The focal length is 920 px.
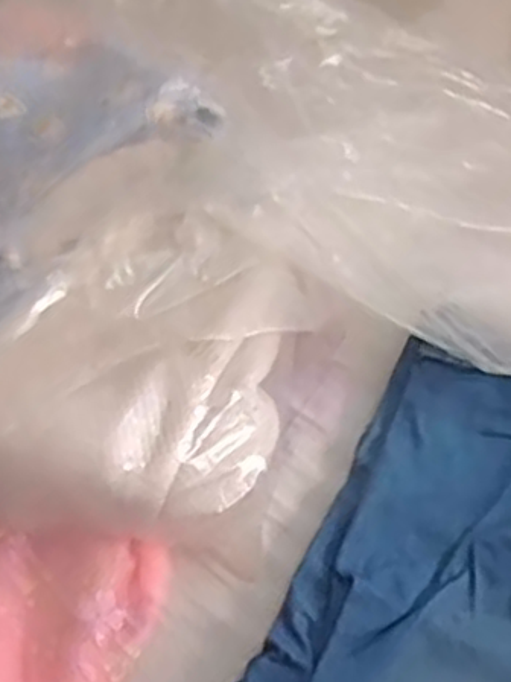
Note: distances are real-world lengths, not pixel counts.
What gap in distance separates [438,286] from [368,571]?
18.8 cm

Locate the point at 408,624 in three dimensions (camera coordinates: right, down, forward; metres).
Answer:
(0.084, 0.156, 0.505)

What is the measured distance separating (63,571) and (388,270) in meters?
0.272

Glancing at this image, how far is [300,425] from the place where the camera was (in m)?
0.587

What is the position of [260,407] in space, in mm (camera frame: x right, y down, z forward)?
(3, 38, 532)

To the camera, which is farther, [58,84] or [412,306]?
[58,84]

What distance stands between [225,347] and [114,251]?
103 mm

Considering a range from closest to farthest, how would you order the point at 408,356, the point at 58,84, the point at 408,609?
1. the point at 408,609
2. the point at 408,356
3. the point at 58,84

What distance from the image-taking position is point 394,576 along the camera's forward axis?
515 mm

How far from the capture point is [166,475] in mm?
495

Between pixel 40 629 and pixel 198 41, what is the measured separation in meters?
0.437

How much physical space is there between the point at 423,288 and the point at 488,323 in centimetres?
4.7

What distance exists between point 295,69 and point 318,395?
0.845ft

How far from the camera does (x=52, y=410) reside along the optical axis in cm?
49.4

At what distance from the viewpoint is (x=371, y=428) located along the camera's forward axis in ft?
1.879

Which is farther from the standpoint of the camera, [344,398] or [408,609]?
[344,398]

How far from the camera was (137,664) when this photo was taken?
0.523 metres

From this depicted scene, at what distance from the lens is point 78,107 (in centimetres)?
63.5

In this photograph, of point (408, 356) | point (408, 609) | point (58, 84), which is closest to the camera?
point (408, 609)

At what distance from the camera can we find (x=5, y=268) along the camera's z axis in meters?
0.566

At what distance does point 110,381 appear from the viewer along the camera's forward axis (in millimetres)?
503

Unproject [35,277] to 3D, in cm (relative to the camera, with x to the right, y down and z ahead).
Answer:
(-13.5, -3.9, 56.6)

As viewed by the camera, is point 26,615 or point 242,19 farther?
point 242,19
